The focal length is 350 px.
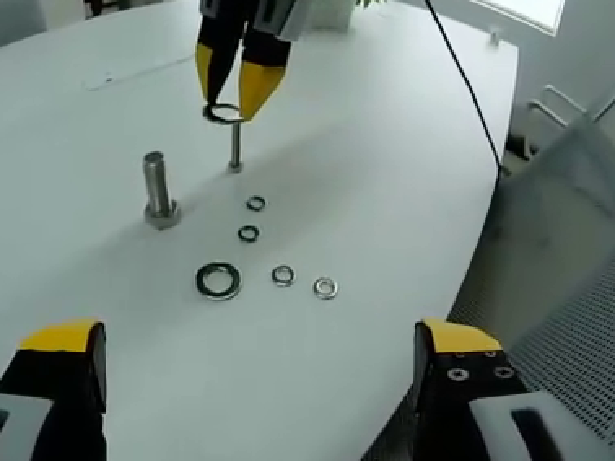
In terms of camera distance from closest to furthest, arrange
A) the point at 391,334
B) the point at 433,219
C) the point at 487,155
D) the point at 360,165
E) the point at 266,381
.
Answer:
the point at 266,381 → the point at 391,334 → the point at 433,219 → the point at 360,165 → the point at 487,155

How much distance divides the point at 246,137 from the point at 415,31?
103.2cm

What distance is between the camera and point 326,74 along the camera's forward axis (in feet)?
1.977

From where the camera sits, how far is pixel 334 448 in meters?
0.191

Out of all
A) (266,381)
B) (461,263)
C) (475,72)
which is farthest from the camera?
(475,72)

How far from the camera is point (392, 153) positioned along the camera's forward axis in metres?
0.435

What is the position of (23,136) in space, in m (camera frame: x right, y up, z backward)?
(-0.383, 0.116, -0.338)

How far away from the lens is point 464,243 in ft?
1.120

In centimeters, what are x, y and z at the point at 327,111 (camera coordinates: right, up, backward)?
(3.3, 17.4, -48.9)

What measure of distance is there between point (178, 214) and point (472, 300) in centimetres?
28.2

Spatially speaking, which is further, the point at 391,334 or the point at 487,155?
the point at 487,155

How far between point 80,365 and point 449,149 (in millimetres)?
510

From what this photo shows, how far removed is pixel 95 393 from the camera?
0.078 meters

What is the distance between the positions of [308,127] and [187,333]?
31.8 centimetres

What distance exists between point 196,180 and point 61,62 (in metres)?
0.514

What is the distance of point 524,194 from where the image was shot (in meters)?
0.371

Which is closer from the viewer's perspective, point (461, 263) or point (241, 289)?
point (241, 289)

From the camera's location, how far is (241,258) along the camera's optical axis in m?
0.282

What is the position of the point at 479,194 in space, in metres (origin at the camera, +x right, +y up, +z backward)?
(0.225, 0.038, -0.408)

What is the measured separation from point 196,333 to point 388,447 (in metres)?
0.155

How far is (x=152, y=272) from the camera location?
25.4 centimetres

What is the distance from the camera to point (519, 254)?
0.312m
